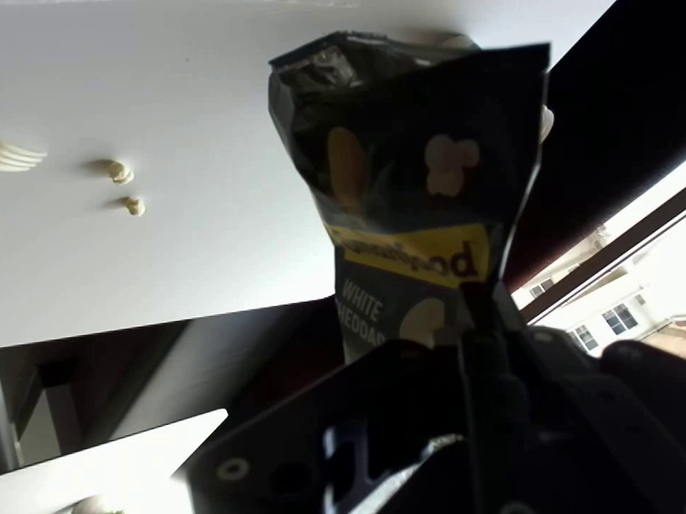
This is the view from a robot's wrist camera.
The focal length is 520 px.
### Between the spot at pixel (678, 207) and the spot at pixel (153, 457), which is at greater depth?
spot at pixel (153, 457)

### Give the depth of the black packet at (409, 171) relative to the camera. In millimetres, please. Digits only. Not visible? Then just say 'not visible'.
134

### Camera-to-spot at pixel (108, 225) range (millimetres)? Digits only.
533

